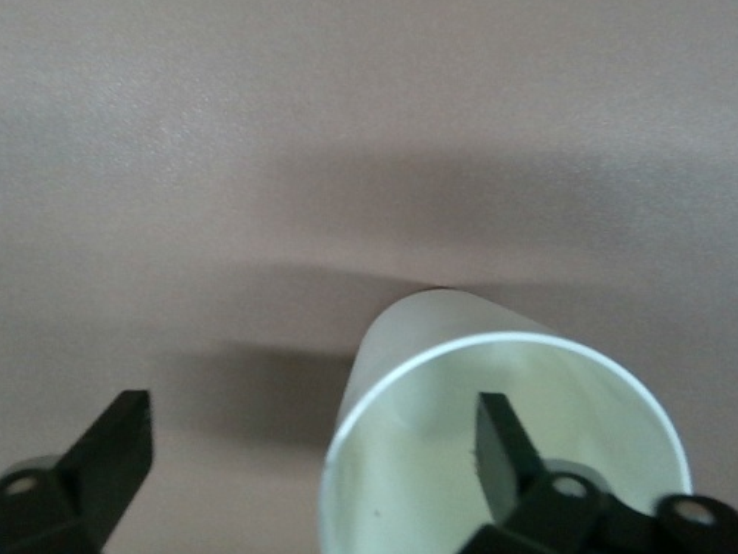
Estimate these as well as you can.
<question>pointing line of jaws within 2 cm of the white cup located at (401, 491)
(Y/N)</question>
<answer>N</answer>
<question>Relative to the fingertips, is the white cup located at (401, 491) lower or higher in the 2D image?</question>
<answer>lower</answer>
